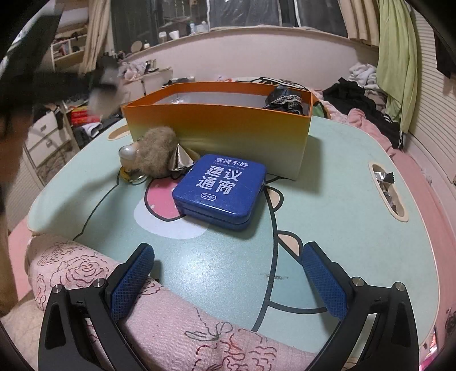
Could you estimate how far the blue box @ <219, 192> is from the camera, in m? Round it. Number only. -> 0.14
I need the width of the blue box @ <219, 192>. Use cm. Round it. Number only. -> 7
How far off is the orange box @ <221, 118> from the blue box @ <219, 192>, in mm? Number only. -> 78
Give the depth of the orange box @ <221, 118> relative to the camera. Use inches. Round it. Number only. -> 6
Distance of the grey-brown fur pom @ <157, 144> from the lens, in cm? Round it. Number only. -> 16
